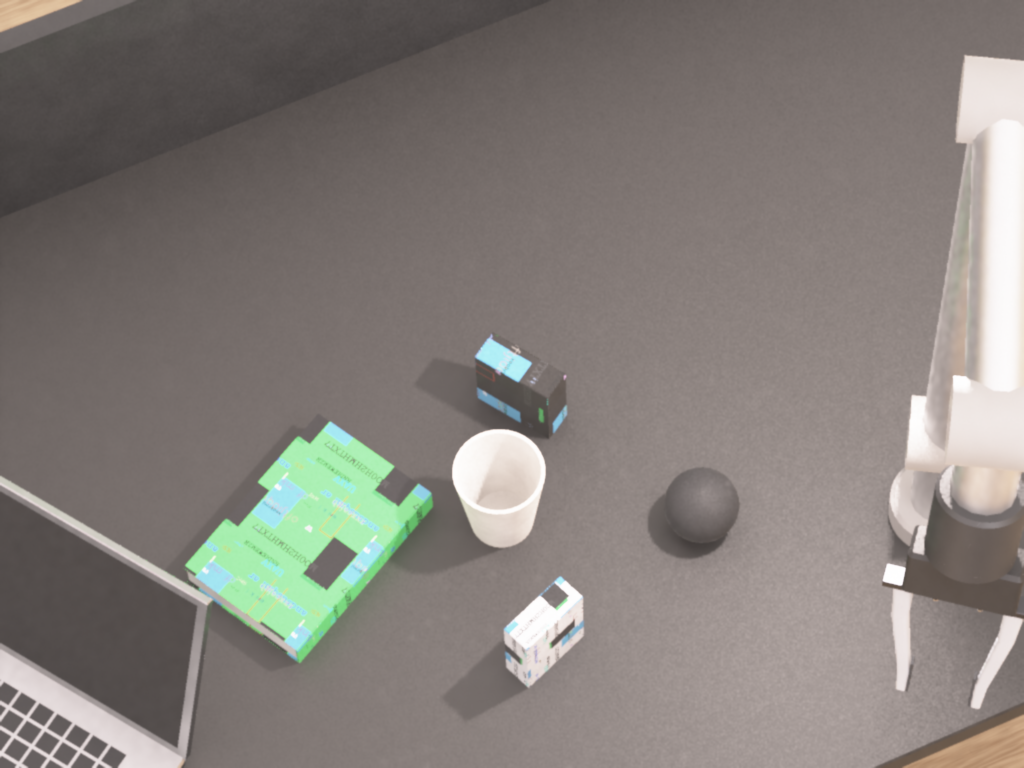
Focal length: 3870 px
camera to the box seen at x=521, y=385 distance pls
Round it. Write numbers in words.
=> three hundred forty-one centimetres
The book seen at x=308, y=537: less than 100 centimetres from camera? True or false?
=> false
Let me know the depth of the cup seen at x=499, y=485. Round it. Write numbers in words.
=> three hundred forty-five centimetres
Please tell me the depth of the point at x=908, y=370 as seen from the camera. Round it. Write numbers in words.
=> three hundred fifty centimetres
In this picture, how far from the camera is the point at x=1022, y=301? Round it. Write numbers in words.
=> two hundred seventy-six centimetres
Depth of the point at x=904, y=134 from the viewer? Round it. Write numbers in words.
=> three hundred sixty-one centimetres
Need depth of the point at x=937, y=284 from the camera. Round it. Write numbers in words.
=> three hundred fifty-four centimetres
